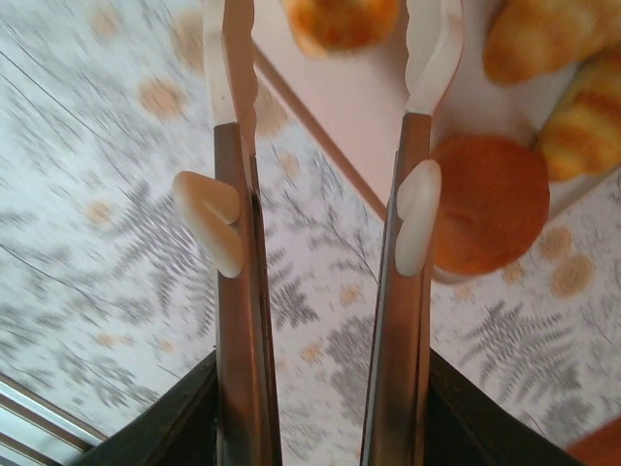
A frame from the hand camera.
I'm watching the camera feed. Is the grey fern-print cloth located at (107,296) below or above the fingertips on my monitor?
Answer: above
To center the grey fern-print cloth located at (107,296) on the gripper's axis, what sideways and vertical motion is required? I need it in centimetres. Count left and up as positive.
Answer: 14.1, -7.9
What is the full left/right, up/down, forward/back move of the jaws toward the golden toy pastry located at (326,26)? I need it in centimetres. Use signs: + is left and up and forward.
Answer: -0.4, 8.0, 13.3
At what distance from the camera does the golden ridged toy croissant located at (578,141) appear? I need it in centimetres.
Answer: 23.4
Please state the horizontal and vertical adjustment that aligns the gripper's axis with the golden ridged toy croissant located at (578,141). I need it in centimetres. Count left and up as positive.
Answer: -16.4, 2.0
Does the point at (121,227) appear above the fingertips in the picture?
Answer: yes
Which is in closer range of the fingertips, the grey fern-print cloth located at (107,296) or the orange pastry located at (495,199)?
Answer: orange pastry
